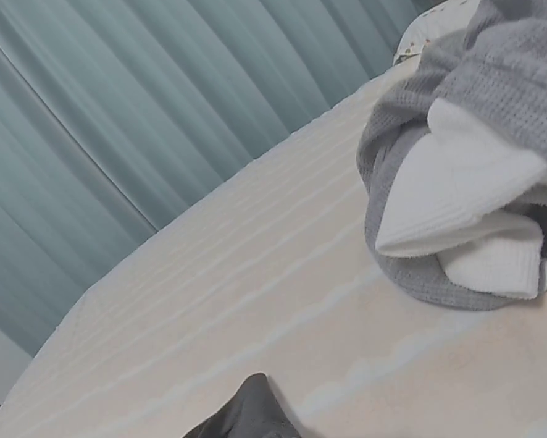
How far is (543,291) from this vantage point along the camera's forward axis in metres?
0.126

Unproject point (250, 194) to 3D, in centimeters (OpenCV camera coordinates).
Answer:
(-5.0, -5.3, 69.9)

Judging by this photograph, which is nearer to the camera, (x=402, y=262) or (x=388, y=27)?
(x=402, y=262)

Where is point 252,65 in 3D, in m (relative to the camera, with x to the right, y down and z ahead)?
(-0.084, -0.637, 1.291)

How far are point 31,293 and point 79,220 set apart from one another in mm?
738

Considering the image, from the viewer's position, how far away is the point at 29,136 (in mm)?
1355

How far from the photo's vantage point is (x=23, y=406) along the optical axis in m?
0.549

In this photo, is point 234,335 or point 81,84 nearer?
point 234,335

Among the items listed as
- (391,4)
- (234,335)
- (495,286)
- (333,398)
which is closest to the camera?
(495,286)

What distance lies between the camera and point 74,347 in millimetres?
640

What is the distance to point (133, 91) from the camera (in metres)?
1.308

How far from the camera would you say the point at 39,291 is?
1715mm

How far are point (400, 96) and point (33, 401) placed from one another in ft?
2.773

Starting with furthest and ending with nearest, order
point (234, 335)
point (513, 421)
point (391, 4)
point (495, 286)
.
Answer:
point (391, 4) > point (234, 335) > point (495, 286) > point (513, 421)

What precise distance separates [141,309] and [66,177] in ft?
4.147

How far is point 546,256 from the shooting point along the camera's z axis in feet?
0.424

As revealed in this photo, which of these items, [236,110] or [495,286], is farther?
[236,110]

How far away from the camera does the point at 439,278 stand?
0.532 feet

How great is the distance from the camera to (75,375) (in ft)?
1.570

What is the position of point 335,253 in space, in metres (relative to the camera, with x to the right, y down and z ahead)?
(0.055, 0.030, 0.280)

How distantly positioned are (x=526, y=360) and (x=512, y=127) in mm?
98

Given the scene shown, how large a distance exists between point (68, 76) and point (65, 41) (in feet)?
0.522

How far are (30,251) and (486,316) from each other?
211.4cm
